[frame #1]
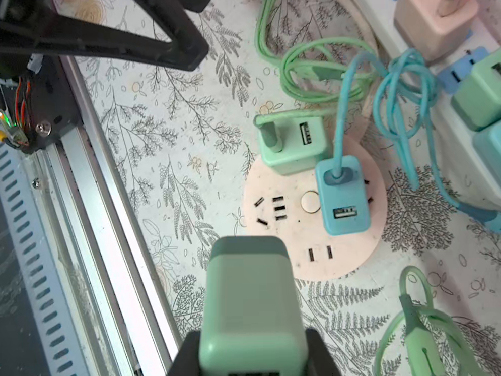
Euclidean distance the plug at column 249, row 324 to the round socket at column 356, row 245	16.5 cm
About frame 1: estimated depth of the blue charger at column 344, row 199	18.8 cm
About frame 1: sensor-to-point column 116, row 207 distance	31.7 cm
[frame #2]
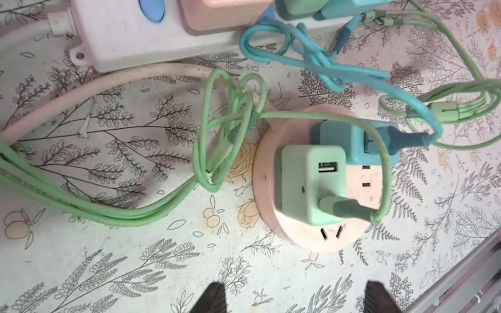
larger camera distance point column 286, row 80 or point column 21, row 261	point column 286, row 80
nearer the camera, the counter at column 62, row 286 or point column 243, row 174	the counter at column 62, row 286
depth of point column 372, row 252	27.0 cm
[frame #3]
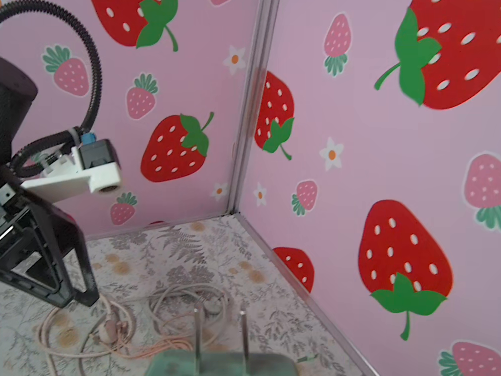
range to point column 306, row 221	77.4 cm
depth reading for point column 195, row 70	78.2 cm
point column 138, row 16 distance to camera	67.1 cm
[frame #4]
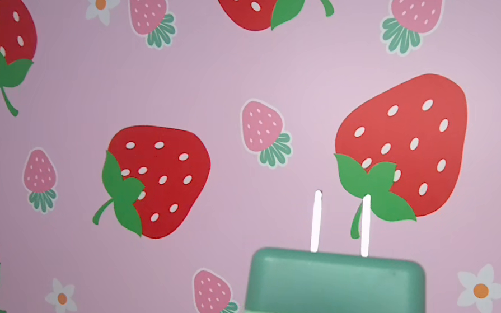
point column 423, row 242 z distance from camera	45.8 cm
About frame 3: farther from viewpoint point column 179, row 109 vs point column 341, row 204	point column 179, row 109
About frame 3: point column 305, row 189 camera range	77.1 cm
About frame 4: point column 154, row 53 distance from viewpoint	63.7 cm
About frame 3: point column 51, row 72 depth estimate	62.9 cm
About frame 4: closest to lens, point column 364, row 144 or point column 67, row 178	point column 364, row 144
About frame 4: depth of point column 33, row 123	72.0 cm
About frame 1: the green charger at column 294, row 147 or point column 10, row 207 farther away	point column 10, row 207
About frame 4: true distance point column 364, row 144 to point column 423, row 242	14.7 cm
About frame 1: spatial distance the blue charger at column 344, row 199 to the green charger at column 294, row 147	4.0 cm
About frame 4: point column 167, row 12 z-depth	63.1 cm
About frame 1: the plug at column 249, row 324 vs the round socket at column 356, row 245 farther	the round socket
